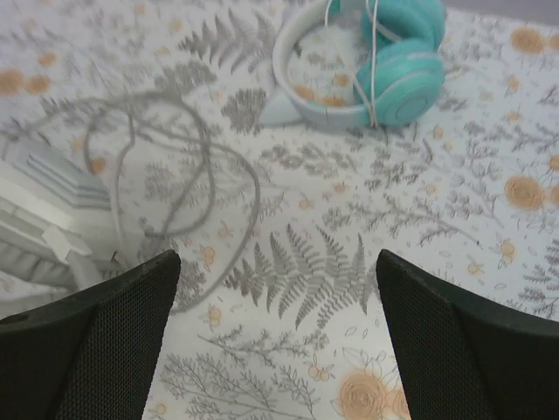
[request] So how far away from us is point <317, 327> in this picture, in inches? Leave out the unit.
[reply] 12.7
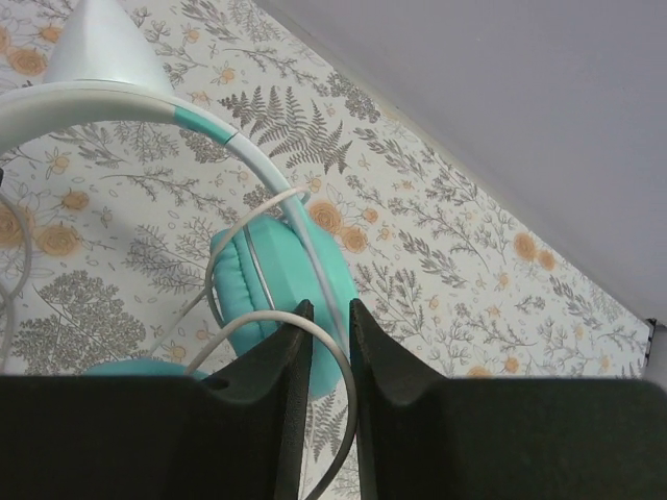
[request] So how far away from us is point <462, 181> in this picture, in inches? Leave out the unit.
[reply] 21.4
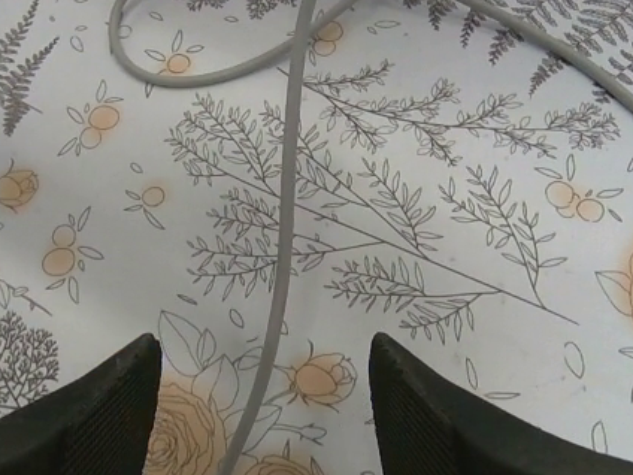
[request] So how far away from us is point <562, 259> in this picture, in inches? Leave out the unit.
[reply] 7.6
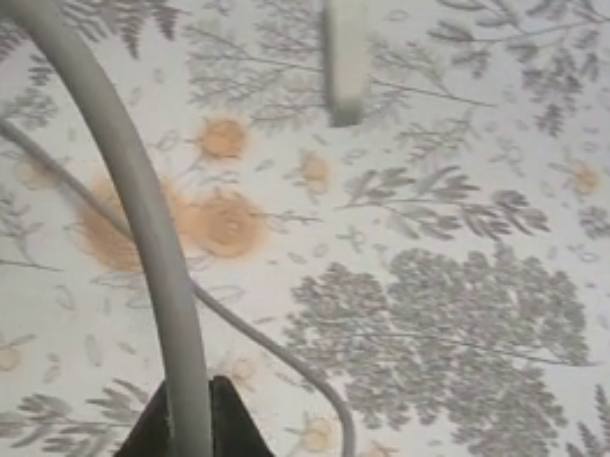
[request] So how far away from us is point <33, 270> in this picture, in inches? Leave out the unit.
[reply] 14.2
